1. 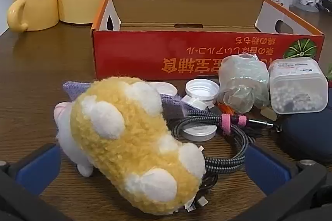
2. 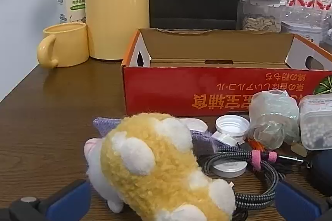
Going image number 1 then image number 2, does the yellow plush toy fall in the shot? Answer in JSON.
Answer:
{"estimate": "yes"}
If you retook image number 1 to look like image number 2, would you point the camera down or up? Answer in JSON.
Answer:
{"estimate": "up"}
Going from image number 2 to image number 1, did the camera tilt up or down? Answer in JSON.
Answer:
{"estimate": "down"}
